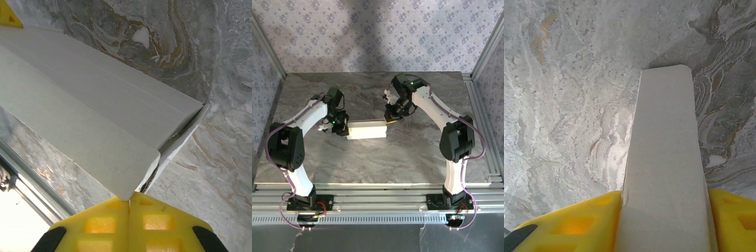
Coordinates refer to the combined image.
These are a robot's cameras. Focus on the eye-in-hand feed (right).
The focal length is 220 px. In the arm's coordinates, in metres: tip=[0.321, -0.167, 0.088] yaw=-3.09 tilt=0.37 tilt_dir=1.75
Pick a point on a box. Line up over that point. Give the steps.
Box: pixel (661, 152)
Where the gripper would land: (658, 90)
Gap right in the image ≈ 0.000 m
Gap up in the image ≈ 0.015 m (measured parallel to the ground, though from here the point appears below the landing spot)
Image right, in the arm's axes = (cos(yaw), sin(yaw)) = (cos(-3.09), sin(-3.09)) = (-0.999, -0.052)
Image up, in the arm's axes = (-sin(yaw), cos(yaw)) = (0.052, -0.999)
Move = gap right · image right + gap up · image up = 0.000 · (-0.999, -0.052) + 0.015 · (0.052, -0.999) = (0.001, -0.015) m
New position = tip + move = (0.321, -0.167) + (0.001, -0.015) = (0.322, -0.182) m
Distance to move = √(0.001² + (-0.015)²) = 0.015 m
Lined up already (within 0.02 m)? 0.015 < 0.02, so yes
